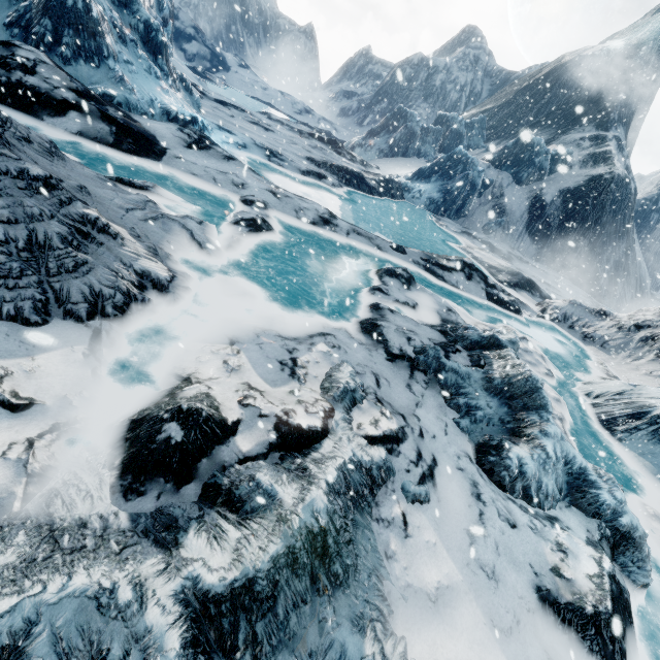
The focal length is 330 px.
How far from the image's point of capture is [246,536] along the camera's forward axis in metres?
2.81

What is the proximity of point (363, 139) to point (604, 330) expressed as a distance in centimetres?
3816

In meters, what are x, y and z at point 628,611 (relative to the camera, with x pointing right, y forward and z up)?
(3.82, 4.23, -3.60)

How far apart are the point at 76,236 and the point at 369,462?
5.19m

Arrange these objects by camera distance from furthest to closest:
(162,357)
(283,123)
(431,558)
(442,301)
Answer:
1. (283,123)
2. (442,301)
3. (162,357)
4. (431,558)

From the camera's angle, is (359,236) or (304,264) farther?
(359,236)

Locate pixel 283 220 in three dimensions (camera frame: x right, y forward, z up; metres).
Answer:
(-1.61, 11.33, 3.77)

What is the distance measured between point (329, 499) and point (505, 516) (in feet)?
9.64

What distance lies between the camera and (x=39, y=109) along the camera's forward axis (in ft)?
29.5

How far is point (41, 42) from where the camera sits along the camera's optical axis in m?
11.7

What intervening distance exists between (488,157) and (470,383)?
39.6 meters

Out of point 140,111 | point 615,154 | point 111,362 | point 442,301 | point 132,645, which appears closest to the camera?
point 132,645

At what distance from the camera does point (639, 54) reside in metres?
42.6

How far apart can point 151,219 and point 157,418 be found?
529 centimetres

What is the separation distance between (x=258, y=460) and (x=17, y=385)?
250cm

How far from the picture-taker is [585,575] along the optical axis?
13.6 ft

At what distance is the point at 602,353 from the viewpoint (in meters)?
14.9

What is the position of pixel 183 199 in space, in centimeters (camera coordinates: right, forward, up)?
(-406, 912, 360)

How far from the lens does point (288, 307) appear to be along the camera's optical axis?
23.4ft

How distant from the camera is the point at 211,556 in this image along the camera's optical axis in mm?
2617

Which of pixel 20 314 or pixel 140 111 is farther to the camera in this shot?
pixel 140 111

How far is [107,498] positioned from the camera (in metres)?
2.93

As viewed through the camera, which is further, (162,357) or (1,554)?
(162,357)
